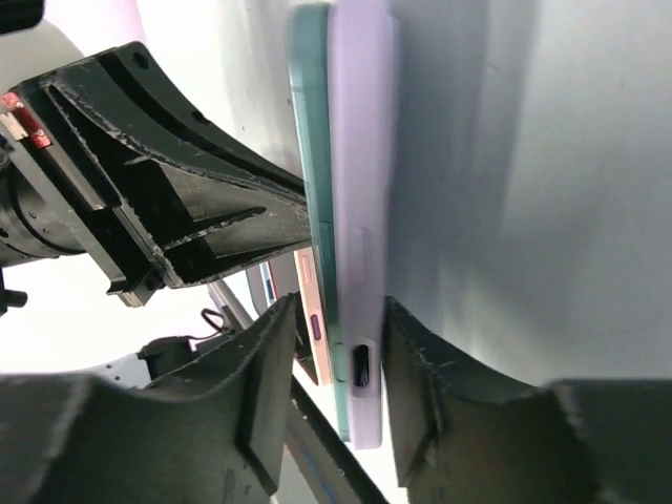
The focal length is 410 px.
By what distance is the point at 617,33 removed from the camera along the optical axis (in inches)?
3.07

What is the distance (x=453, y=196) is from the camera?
0.131 metres

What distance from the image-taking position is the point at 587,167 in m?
0.090

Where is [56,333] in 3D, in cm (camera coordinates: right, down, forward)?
(-53.8, 14.8, 76.8)

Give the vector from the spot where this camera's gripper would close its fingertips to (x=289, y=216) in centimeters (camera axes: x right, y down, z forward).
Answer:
(-2.1, -3.3, 2.9)

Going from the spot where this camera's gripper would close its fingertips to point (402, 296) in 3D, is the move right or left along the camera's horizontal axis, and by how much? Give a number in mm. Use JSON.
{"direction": "right", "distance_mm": 28}

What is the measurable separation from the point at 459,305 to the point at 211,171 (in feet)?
0.352

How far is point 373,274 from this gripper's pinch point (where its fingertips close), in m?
0.034

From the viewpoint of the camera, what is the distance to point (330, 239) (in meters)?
0.124

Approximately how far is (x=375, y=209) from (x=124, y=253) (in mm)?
128

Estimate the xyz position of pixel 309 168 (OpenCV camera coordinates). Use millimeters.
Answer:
(-9, -24, 115)

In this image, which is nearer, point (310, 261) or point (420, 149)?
point (420, 149)

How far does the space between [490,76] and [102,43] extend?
2.568ft

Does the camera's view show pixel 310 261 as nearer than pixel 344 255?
No

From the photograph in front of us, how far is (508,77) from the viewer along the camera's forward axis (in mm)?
101

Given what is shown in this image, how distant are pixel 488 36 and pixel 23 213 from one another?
0.202 metres

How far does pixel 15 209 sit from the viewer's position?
183 mm

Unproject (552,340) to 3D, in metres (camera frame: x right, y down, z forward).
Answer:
(0.058, 0.024, 0.112)

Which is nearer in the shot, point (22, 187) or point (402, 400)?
point (402, 400)

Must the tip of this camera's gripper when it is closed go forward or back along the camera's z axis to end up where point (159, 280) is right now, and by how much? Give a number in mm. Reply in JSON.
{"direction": "forward", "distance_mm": 41}

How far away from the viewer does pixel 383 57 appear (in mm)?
92

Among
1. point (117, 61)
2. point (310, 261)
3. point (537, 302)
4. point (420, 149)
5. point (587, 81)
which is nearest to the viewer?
point (587, 81)

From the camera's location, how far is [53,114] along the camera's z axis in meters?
0.147

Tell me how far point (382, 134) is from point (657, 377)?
8.2 cm

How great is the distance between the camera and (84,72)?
5.82 inches

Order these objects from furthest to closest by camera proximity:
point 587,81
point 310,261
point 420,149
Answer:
point 310,261
point 420,149
point 587,81

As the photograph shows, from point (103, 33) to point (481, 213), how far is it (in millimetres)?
789
